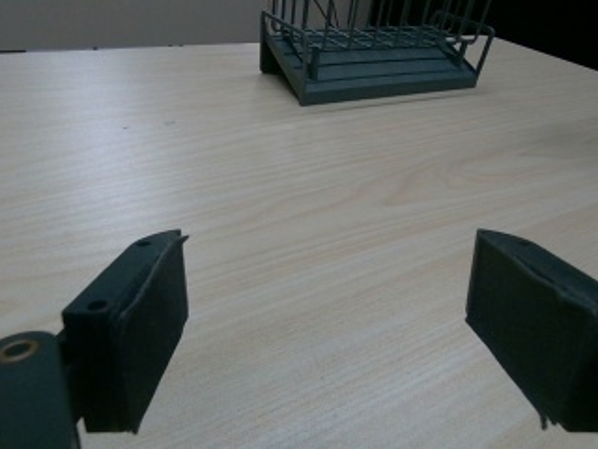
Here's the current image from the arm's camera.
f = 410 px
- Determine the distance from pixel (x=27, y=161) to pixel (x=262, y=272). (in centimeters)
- I'd say 18.3 cm.
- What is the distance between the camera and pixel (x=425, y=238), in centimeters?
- About 24.9 cm.
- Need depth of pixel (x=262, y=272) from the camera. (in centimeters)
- I'd estimate 20.9 cm.
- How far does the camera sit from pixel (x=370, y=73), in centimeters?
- That's 42.6 cm.
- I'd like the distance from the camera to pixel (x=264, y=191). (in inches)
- Depth: 10.6 in.
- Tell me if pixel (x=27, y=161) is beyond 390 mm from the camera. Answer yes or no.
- No
